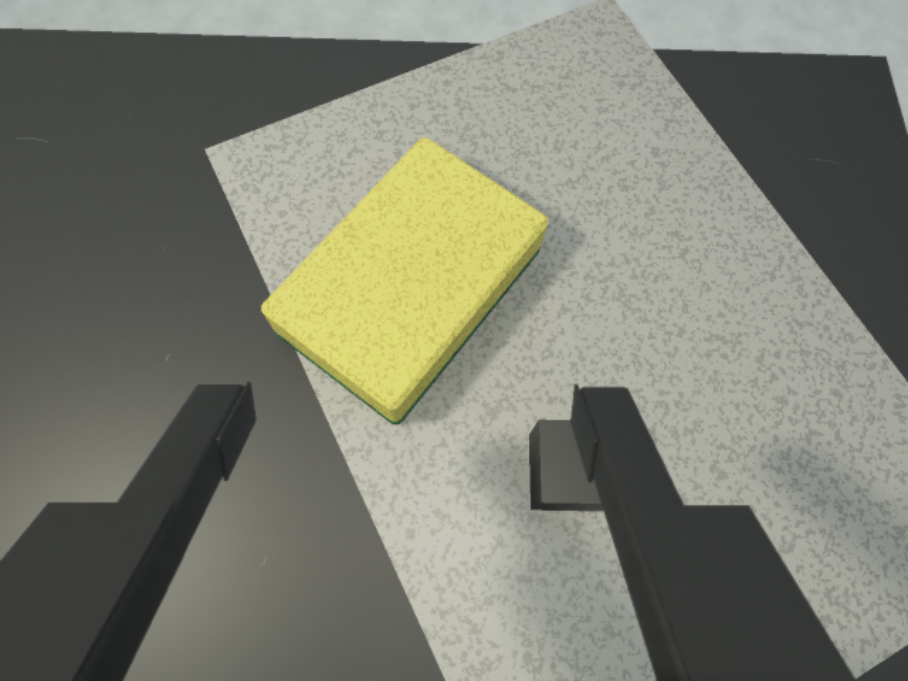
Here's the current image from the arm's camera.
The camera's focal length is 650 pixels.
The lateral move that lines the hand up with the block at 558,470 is 5cm right.
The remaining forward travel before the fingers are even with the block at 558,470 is 5cm.
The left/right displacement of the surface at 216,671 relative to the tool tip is 8cm left.
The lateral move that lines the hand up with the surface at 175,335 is 11cm left.
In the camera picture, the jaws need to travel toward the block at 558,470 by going down.
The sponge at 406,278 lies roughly 10cm from the fingertips.
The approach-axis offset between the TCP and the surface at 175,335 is 11cm.
